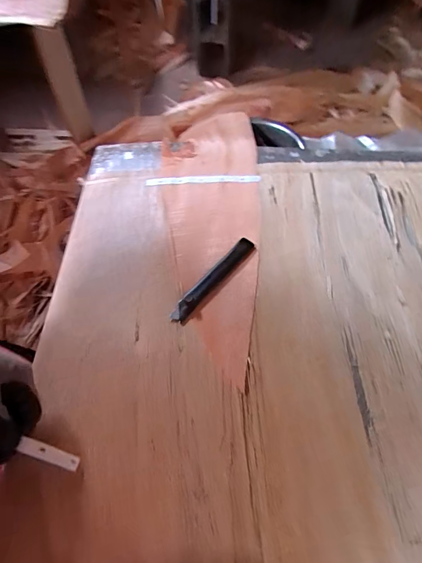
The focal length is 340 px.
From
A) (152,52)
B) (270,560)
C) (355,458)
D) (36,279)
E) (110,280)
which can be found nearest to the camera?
(270,560)

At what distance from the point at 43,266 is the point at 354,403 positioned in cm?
118.9

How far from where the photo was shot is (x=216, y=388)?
1.226 feet

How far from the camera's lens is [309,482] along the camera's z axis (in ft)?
1.09

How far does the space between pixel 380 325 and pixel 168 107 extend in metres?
1.56

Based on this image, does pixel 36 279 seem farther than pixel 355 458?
Yes

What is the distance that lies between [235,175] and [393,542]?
482 mm

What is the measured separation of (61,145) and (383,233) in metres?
1.66

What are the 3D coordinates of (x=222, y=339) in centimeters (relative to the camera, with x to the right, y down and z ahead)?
(1.3, 6.9, 40.3)

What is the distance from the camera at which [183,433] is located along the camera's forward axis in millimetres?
354

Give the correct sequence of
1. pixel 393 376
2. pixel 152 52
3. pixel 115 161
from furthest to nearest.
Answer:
1. pixel 152 52
2. pixel 115 161
3. pixel 393 376

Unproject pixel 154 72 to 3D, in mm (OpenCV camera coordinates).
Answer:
(-358, -1315, 2137)

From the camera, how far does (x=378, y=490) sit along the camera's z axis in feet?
1.07

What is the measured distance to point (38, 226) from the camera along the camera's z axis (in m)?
1.39

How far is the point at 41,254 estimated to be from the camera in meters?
1.26

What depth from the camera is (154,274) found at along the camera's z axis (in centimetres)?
46.1

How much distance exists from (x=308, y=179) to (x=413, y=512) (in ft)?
1.43

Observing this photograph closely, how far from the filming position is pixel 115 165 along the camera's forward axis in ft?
1.92

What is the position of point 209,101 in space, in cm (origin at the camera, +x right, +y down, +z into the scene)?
(-0.8, -84.4, 159.0)

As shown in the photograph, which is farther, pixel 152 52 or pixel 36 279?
pixel 152 52

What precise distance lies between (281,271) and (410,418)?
8.50 inches

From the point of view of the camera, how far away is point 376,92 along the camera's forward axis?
1.78 meters
